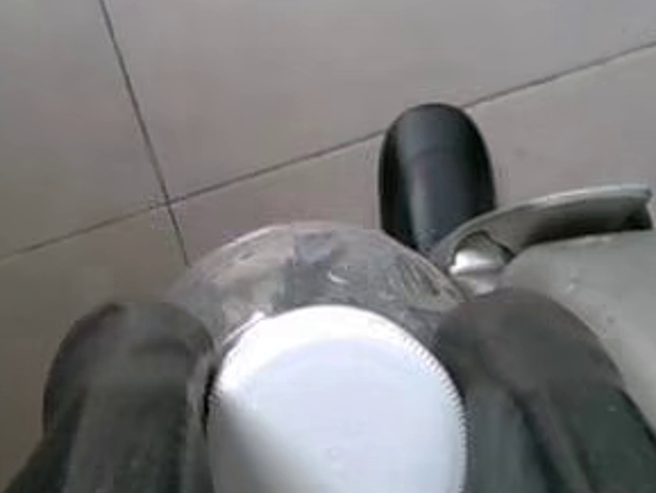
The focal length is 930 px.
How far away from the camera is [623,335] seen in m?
0.175

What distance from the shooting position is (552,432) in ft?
0.237

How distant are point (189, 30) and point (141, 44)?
0.033 m

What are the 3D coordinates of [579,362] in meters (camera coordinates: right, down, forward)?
(0.023, 0.010, 0.084)

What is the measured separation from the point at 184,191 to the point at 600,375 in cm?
54.6

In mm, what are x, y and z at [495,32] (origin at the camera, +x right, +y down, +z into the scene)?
(104, -133, 595)

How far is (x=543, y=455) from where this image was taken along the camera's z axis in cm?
7.1

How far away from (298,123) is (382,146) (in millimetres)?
56

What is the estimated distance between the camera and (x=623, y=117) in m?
0.596

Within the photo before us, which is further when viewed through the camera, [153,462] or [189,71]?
[189,71]

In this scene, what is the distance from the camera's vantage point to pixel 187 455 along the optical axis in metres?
0.072

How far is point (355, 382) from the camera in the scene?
0.088 metres

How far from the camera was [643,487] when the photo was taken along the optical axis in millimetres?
65

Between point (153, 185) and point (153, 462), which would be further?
point (153, 185)

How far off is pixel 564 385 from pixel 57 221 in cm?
57.6

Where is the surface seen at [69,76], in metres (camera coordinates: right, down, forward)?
(-0.171, -0.112, 0.608)

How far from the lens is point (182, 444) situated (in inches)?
2.86

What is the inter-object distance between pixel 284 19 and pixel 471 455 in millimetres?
538

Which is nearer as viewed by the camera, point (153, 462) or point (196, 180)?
point (153, 462)

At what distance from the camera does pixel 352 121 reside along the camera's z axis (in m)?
0.604

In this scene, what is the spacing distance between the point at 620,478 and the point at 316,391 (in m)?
0.031
